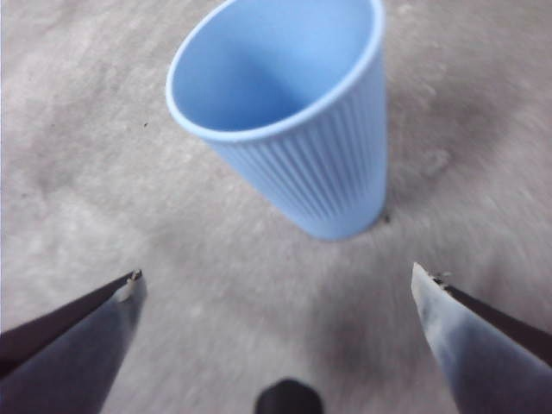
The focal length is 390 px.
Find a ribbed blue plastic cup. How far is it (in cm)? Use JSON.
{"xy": [277, 81], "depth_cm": 18.5}
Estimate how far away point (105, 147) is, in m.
0.324
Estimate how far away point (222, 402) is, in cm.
19.1
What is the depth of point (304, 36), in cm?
17.0
